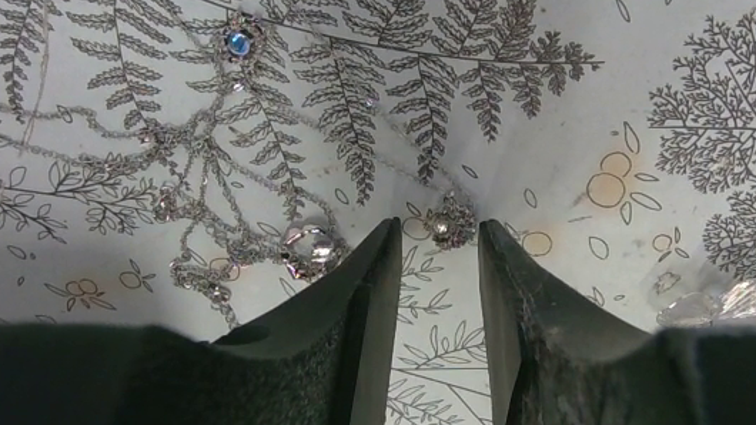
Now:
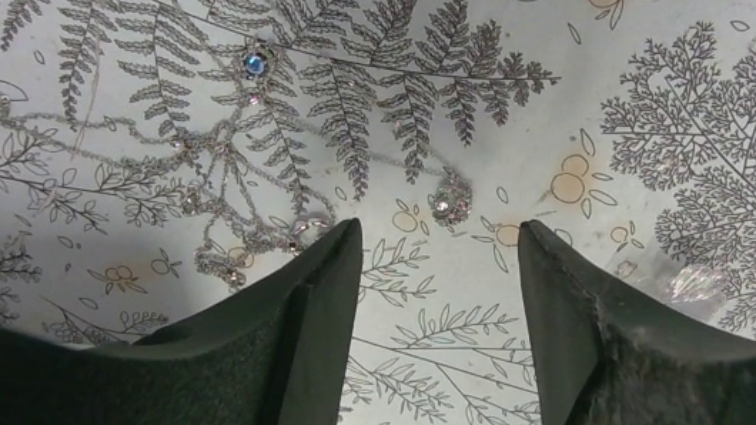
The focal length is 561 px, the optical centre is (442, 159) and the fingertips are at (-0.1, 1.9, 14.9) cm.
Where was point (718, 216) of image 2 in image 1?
out of view
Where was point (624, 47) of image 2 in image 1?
[680, 26]
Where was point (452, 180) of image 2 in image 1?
[473, 181]
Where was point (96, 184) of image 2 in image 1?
[50, 185]
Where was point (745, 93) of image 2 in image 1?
out of view
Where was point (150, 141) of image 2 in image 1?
[114, 135]
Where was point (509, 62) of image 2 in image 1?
[544, 42]
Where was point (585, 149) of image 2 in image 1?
[628, 145]
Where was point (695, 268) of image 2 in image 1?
[749, 282]
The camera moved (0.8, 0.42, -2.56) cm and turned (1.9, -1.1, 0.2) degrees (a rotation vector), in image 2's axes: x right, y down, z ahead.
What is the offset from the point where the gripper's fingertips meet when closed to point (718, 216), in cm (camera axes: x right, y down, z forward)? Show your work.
Match in image 1: out of view, so can't triangulate
Depth by eye ≈ 17.8 cm
Right of the camera = (x - centre x) · depth / focal length = (718 - 442) · 17.8 / 561 = 8.8 cm
Down from the camera = (y - centre y) · depth / focal length = (216 - 159) · 17.8 / 561 = 1.8 cm
From the fingertips = (right, down, depth) - fingertips = (8.8, 1.8, 17.8) - (-0.1, 1.9, 14.9) = (8.9, -0.1, 2.9) cm
Between the fingers? no
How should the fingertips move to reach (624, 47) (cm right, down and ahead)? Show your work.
Match in image 1: (680, 26)
Lens distortion: small
Without the rotation = (680, 26) rotated by (-1.9, 1.1, -0.2) degrees = (691, 44)
Disparity in x = 691 - 624 = 67 px
Pixels from centre = 691 - 442 = 249 px
Depth = (focal length · move right - pixels from centre · move ahead) / disparity = (561 · 0.8 - 249 · (-2.56)) / 67 = (448.8 - (-637.44)) / 67 = 1086.24 / 67 = 16.2 cm
Right of the camera = (x - centre x) · depth / focal length = (624 - 442) · 16.2 / 561 = 5.3 cm
Down from the camera = (y - centre y) · depth / focal length = (47 - 159) · 16.2 / 561 = -3.2 cm
From the fingertips = (right, down, depth) - fingertips = (5.3, -3.2, 16.2) - (-0.1, 1.9, 14.9) = (5.4, -5.1, 1.3) cm
Between the fingers? no
